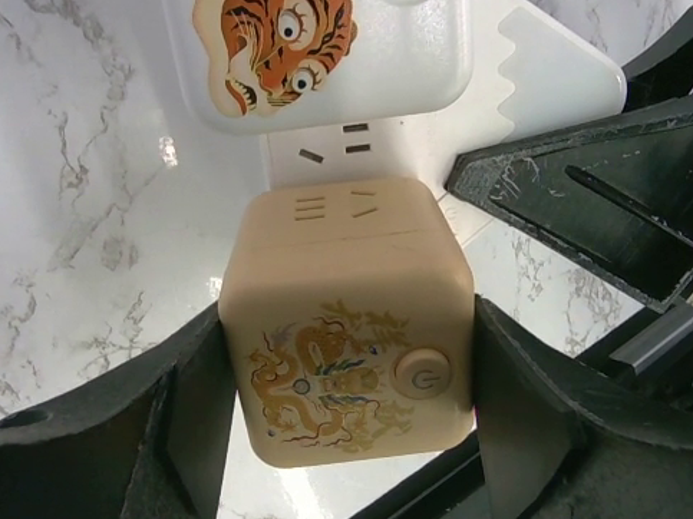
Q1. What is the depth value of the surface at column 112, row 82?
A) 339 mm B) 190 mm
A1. B

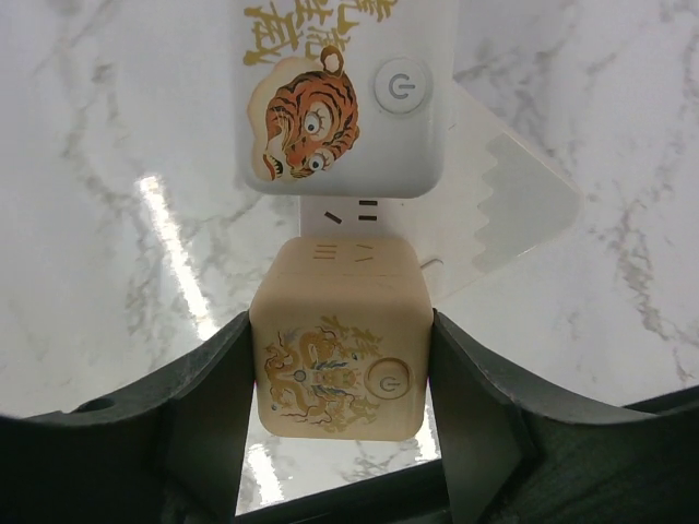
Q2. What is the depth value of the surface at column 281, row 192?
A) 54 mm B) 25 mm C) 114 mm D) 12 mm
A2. C

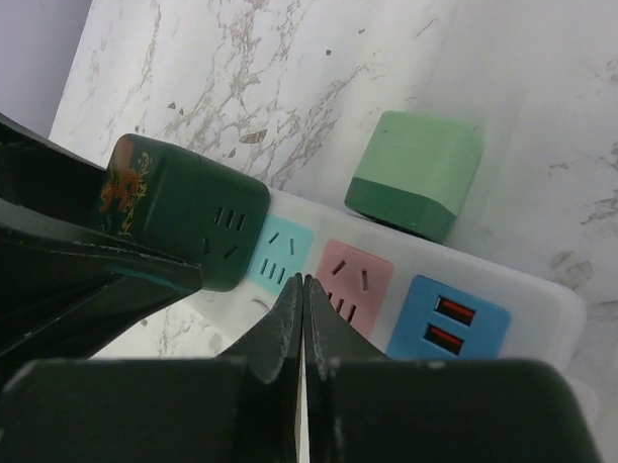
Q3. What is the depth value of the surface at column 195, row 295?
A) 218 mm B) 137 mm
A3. A

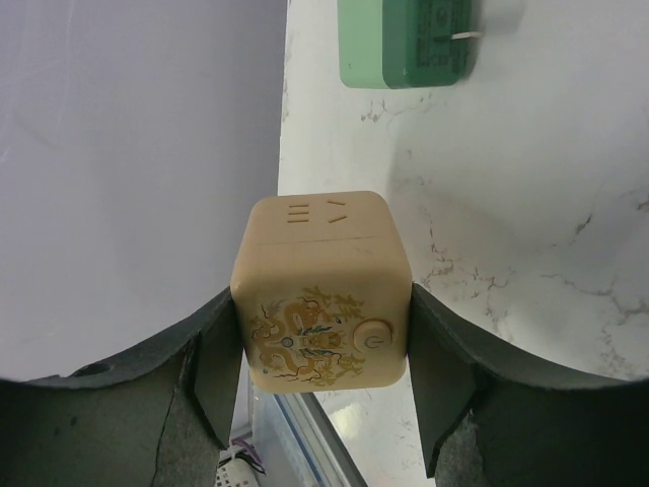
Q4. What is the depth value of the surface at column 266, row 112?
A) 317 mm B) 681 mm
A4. A

